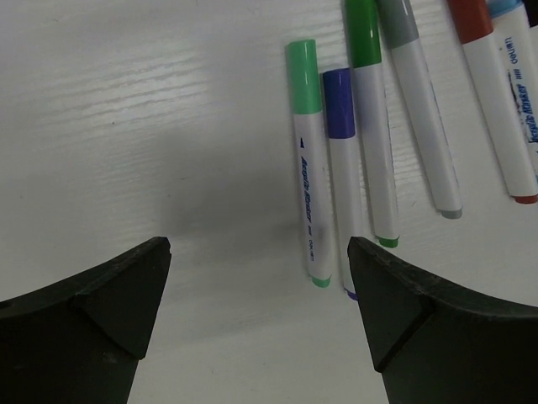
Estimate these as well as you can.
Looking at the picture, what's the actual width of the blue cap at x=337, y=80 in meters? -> 0.012
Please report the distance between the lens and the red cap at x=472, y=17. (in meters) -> 0.141
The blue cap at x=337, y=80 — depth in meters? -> 0.146
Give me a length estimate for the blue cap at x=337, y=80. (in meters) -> 0.030
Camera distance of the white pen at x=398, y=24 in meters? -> 0.139
